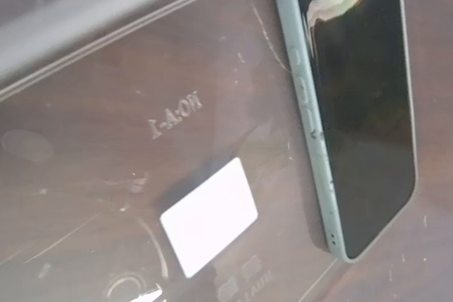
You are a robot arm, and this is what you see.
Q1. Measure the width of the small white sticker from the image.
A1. About 0.041 m across.

